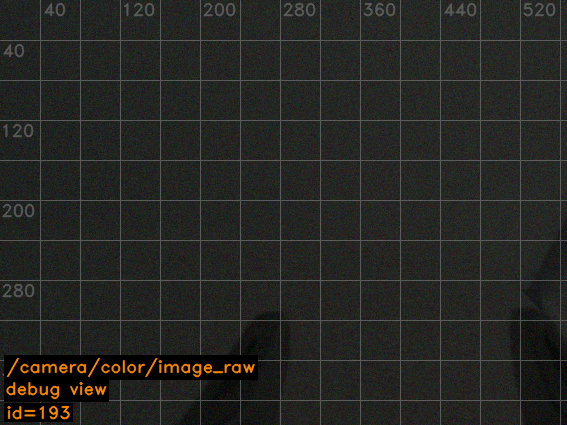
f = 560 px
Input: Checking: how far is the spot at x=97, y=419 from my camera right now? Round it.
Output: It's about 22 cm away.
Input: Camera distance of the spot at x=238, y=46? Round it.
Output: Depth: 57 cm.
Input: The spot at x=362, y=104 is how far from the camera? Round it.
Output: Its depth is about 62 cm.
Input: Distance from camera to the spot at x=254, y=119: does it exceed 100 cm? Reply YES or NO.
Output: NO.
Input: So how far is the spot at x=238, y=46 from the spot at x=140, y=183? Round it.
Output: Looks like 18 cm.
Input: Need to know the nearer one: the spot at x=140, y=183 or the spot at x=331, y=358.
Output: The spot at x=331, y=358, I think.
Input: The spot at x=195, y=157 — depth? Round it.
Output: Looks like 63 cm.
